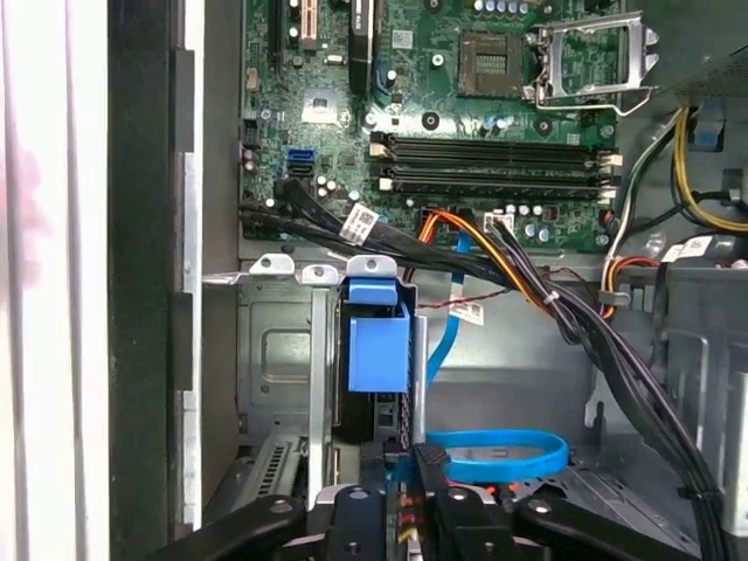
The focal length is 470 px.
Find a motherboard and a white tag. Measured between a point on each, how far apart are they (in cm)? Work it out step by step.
Motherboard: at (399, 105), depth: about 29.7 cm
White tag: at (362, 219), depth: about 22.8 cm
Gap in the image plane: about 8.6 cm
Depth gap = 29.7 - 22.8 = 6.9 cm
Straight-line distance = sqrt(gap in the image plane^2 + depth gap^2) = sqrt(8.6^2 + 6.9^2) = 11.0 cm
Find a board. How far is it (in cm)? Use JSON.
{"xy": [302, 105], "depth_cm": 29.3}
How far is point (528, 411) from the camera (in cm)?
33.0
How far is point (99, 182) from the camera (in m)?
0.308
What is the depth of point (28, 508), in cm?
31.6
